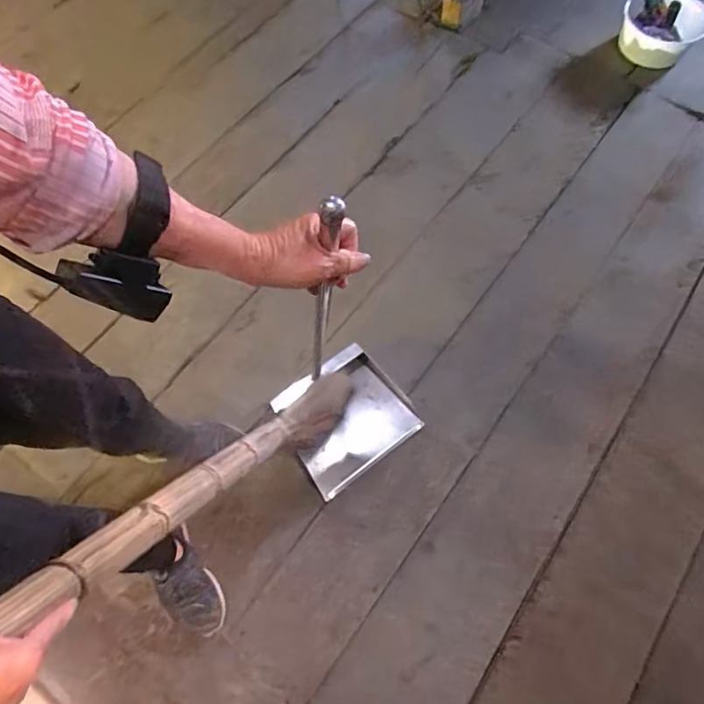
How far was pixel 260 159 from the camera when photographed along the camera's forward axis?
1775mm

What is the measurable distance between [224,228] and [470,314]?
89.8 cm

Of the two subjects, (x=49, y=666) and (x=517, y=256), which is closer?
(x=49, y=666)

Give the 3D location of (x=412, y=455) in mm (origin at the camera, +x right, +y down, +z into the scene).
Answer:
(130, 219, 1093)

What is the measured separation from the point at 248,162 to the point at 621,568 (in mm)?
1625

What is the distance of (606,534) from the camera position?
1001 mm

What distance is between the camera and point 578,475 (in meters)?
1.049

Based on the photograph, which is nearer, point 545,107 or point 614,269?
point 614,269

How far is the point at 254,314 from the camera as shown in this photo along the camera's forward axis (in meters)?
1.063

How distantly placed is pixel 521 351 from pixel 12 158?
1.073 metres

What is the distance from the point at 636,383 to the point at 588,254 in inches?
13.74

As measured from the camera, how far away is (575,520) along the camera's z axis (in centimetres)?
101.8

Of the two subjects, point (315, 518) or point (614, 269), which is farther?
point (614, 269)

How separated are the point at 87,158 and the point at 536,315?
3.519 ft

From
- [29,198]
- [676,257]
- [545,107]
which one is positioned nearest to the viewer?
[29,198]

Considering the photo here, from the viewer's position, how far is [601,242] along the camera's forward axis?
4.137 ft

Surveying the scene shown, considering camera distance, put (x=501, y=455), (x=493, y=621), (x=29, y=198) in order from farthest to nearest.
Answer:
(x=501, y=455) > (x=493, y=621) > (x=29, y=198)

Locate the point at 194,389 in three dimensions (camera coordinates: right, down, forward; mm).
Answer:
(-329, 79, 1093)

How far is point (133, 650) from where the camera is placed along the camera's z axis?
3.105ft

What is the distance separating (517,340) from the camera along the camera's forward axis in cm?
118.7

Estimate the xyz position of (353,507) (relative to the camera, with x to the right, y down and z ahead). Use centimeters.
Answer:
(0.4, 31.3, 104.3)

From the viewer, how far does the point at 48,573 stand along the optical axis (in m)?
0.457

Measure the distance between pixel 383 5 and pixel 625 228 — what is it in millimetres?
1058
